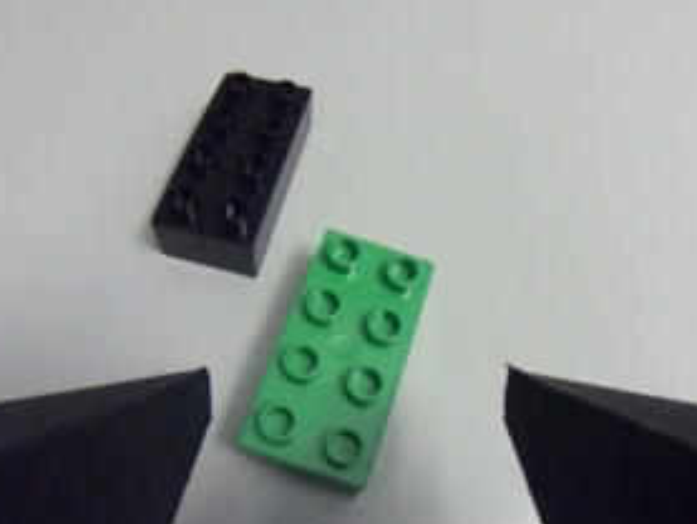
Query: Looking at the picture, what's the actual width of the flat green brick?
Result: roughly 31 mm
